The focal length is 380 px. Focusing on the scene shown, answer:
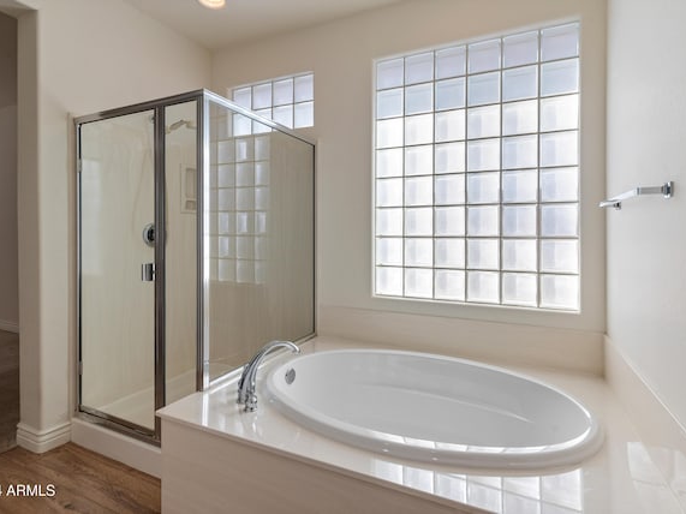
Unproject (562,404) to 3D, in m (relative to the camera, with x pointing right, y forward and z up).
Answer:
(0.93, 1.58, -0.62)

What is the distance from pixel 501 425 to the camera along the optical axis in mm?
1771

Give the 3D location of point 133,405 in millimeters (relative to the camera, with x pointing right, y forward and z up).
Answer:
(-1165, 2155, -829)

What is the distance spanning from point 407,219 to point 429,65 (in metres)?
0.96

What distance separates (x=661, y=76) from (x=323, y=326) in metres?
2.14

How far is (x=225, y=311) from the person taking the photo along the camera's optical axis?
200cm

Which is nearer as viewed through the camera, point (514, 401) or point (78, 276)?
point (514, 401)

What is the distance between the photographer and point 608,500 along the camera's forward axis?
99 cm

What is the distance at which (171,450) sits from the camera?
58.5 inches

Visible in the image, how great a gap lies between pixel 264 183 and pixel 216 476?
1493 mm

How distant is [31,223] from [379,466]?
2093mm

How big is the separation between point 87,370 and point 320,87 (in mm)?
2268

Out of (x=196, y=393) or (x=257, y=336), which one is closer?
(x=196, y=393)

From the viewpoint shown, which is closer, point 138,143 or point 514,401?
point 514,401

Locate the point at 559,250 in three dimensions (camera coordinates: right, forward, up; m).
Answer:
(1.18, 2.04, 0.04)

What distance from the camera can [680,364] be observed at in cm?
102

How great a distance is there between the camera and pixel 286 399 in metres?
1.53

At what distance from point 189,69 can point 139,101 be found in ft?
1.76

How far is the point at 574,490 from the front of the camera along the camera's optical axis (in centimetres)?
103

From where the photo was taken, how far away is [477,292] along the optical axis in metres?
2.23

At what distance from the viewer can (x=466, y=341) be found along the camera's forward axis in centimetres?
220
